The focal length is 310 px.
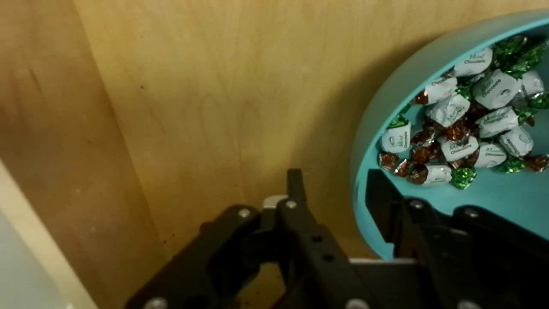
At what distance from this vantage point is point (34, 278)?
9.32 inches

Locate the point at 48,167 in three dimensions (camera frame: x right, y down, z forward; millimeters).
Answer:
(-102, 5, 141)

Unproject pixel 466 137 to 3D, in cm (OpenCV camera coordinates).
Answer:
(12.8, -1.2, 21.2)

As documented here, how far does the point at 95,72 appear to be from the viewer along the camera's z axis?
0.603 ft

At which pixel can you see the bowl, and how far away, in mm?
(510,193), 244 mm

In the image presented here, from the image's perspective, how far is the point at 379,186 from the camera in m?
0.150

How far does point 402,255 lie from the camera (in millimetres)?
121

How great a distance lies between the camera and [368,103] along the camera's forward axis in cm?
21.3

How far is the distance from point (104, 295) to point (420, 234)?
17.5 centimetres

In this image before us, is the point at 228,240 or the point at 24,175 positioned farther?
the point at 24,175

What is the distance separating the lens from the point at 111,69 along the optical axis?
0.189 meters

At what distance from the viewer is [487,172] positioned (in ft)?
0.805

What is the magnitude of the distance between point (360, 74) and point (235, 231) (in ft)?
0.454

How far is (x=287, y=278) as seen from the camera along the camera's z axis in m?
0.113

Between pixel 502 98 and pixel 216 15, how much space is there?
0.180 m

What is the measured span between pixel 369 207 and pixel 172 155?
5.54 inches

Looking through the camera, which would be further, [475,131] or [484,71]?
[475,131]

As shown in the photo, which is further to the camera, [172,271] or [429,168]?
[429,168]
